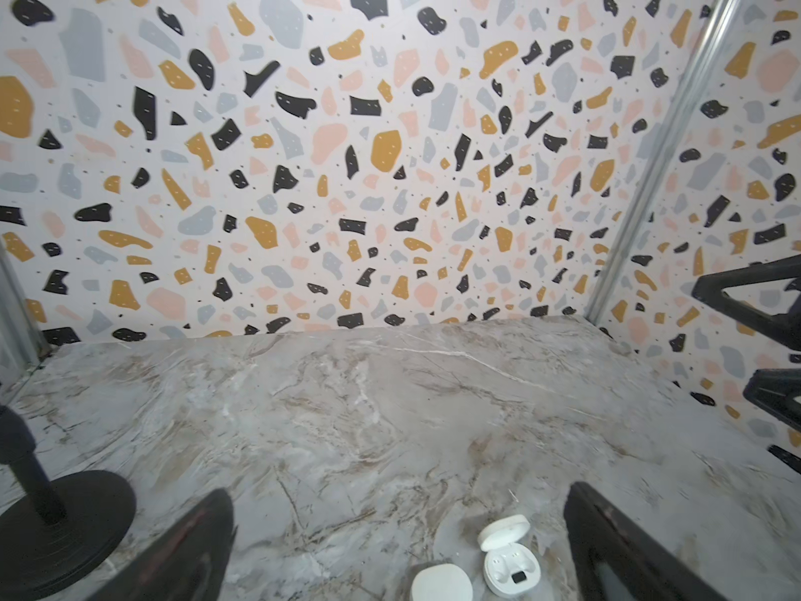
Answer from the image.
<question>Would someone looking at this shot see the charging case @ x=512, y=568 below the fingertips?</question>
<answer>Yes.</answer>
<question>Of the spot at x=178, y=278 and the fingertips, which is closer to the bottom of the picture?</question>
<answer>The fingertips.</answer>
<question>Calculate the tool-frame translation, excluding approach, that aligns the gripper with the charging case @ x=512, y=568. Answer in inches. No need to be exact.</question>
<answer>Right 5 in and down 11 in.</answer>
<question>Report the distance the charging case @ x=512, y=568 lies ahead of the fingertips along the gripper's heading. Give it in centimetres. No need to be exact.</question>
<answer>14 cm.</answer>
